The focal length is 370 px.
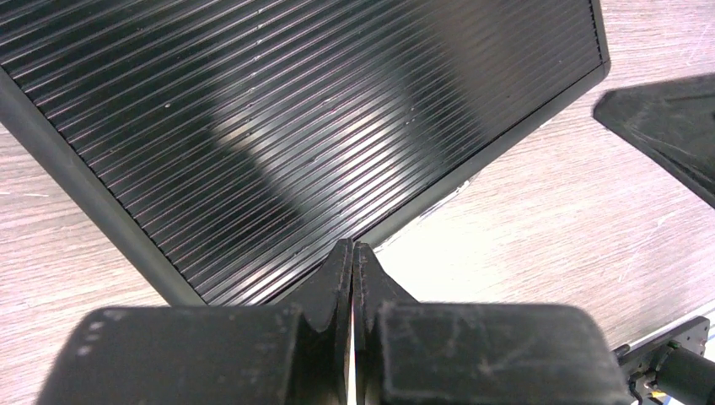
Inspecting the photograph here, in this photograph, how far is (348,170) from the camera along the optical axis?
0.178 metres

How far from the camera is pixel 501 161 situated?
30.0 cm

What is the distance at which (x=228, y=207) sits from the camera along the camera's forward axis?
15.9 centimetres

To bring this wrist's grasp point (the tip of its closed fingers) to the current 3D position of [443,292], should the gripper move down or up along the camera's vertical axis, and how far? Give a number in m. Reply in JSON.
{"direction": "down", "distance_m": 0.057}

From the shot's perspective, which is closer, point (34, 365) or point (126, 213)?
point (126, 213)

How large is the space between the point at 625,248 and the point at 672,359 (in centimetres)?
17.7

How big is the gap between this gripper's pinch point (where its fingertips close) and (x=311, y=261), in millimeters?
38

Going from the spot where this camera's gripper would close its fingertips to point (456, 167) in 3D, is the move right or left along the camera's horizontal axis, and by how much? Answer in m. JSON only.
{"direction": "right", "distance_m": 0.058}

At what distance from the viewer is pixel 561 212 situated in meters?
0.344

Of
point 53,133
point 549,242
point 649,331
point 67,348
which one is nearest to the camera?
point 67,348

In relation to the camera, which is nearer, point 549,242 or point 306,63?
point 306,63

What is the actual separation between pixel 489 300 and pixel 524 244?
6.1 cm

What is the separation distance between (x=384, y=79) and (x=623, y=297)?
41.8 cm

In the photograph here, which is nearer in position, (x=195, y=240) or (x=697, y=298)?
(x=195, y=240)

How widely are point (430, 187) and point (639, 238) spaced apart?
35.0 cm

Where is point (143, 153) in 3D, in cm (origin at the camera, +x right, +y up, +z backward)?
(-8.4, 2.0, -14.1)

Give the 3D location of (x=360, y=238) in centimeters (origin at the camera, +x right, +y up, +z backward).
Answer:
(0.2, -1.8, -18.8)

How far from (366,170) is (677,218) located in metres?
0.451

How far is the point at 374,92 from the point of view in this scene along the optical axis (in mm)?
175

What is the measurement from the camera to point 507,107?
20.8cm

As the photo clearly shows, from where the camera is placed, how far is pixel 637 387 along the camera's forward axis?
1.489 feet

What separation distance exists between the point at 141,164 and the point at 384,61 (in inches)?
4.55

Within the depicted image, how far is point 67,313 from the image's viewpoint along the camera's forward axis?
0.652 feet

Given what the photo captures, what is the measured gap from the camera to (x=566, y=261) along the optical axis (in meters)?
0.362

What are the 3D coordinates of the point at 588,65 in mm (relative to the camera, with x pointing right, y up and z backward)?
(145, 87, -227)

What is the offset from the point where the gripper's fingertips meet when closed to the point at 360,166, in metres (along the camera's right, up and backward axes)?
(0.005, 0.036, -0.030)

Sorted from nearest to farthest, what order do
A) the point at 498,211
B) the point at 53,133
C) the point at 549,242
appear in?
the point at 53,133 < the point at 498,211 < the point at 549,242
